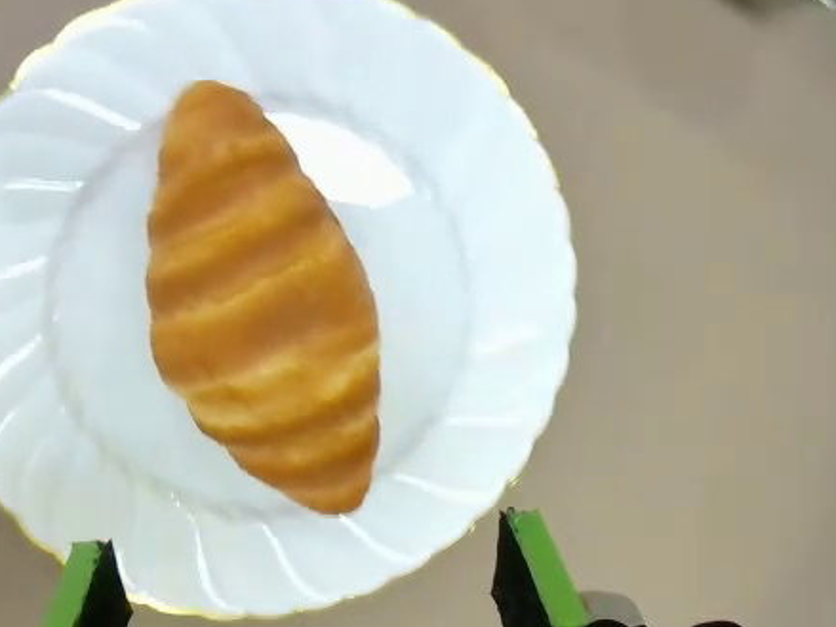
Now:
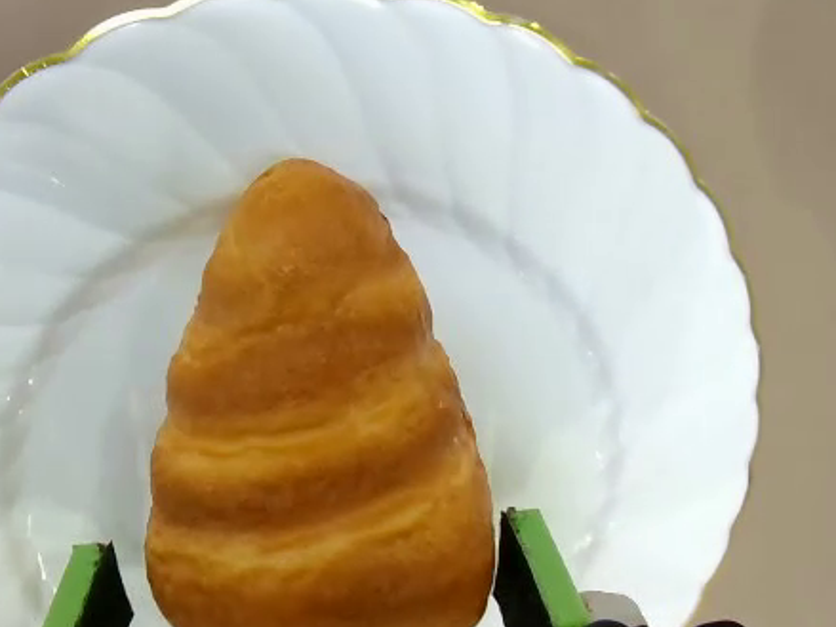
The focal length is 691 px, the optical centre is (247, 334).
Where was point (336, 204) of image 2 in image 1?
[225, 99]
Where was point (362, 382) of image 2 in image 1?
[258, 192]
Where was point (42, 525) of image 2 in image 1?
[79, 361]
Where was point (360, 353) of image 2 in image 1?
[254, 176]
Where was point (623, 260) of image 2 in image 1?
[426, 108]
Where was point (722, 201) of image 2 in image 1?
[503, 61]
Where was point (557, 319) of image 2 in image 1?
[390, 154]
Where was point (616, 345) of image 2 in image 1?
[437, 165]
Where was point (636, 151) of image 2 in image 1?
[416, 37]
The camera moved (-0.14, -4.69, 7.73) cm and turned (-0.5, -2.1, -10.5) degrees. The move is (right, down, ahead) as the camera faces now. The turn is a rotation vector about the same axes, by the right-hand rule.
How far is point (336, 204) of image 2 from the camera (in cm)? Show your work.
Match in image 1: (225, 99)
Lens distortion: too large to triangulate
Depth ≈ 11.4 cm
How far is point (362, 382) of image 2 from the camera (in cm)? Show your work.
Match in image 1: (258, 192)
Lens distortion: small
Without the rotation = (258, 192) rotated by (0.5, 2.1, 10.5) degrees = (310, 192)
Parallax in y = 192 − 382 = -190 px
Pixels from centre = 192 − 334 = -142 px
Depth = (focal length × move down − pixels from centre × move ahead) ÷ parallax = (691 × (-4.69) − (-142) × 7.73) ÷ (-190) = (-3240.79 − (-1097.66)) ÷ (-190) = -2143.13 ÷ (-190) = 11.3 cm
